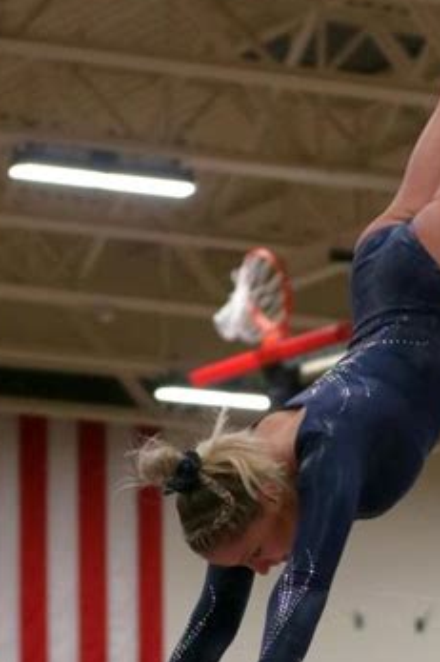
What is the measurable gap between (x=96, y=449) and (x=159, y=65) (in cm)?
556

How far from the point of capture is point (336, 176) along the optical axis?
14258 mm

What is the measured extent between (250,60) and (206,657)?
9.55m

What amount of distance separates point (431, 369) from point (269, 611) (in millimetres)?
654

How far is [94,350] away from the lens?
17.8 meters

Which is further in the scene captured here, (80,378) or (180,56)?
(80,378)

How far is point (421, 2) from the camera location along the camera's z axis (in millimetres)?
12993

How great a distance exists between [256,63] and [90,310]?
4.92 metres

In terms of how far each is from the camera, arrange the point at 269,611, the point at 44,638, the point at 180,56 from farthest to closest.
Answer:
1. the point at 44,638
2. the point at 180,56
3. the point at 269,611

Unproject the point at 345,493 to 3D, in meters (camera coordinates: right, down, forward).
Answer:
(0.26, 0.33, 4.93)

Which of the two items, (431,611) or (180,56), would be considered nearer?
(180,56)

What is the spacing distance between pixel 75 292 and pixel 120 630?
2757 mm

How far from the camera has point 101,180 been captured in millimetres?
13578

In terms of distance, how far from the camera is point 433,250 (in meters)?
5.34

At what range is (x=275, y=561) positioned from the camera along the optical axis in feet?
16.7

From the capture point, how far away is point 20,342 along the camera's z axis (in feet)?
58.7

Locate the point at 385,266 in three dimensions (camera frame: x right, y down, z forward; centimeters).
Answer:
(37, -14, 540)

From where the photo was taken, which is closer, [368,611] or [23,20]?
[23,20]

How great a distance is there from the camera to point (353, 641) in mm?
18097

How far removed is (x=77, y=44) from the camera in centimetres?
1282

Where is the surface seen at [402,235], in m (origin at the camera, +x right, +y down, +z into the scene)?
(0.41, -0.21, 5.40)

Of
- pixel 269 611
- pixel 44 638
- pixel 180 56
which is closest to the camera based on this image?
pixel 269 611

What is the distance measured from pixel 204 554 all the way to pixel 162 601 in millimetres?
12655
